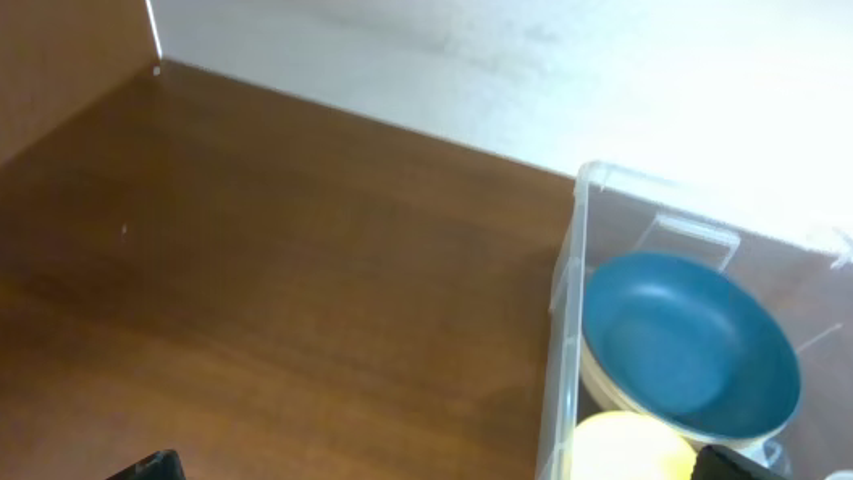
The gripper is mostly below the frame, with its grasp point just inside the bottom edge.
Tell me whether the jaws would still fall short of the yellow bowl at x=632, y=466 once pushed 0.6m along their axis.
no
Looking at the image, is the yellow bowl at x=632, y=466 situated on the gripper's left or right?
right
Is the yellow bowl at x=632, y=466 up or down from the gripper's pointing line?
down
